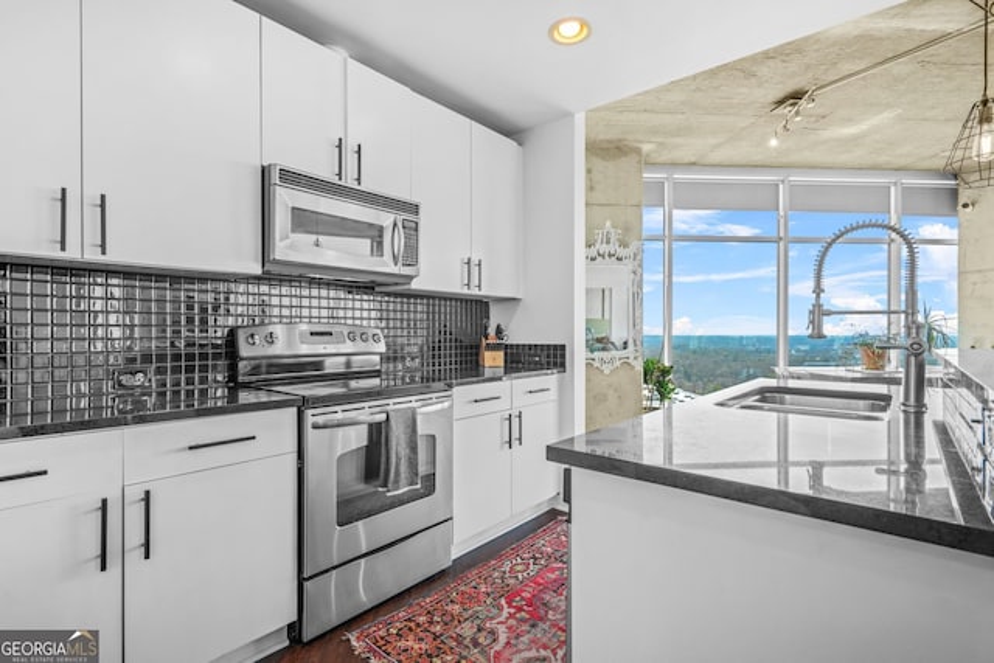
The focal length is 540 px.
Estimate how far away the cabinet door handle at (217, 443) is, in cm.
169.3
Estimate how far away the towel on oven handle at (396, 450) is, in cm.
223.0
